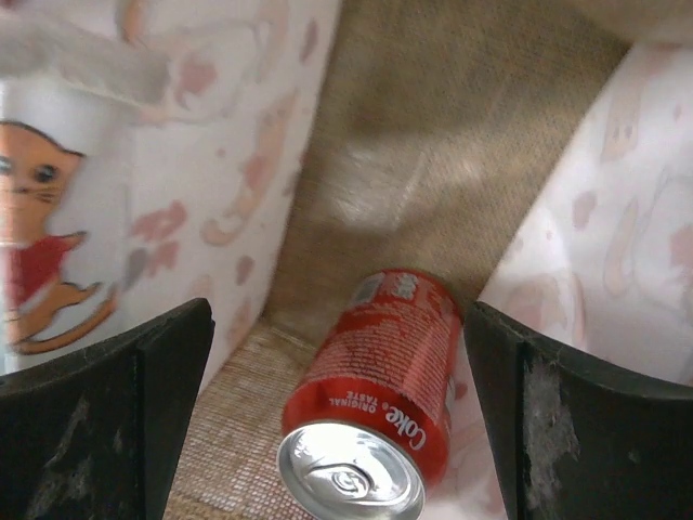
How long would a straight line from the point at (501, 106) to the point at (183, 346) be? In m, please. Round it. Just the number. 0.16
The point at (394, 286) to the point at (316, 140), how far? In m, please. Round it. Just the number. 0.08
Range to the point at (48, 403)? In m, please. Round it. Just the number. 0.07
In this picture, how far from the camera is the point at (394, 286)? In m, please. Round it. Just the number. 0.21
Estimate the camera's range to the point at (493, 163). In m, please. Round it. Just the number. 0.20
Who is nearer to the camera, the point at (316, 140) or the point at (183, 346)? point at (183, 346)
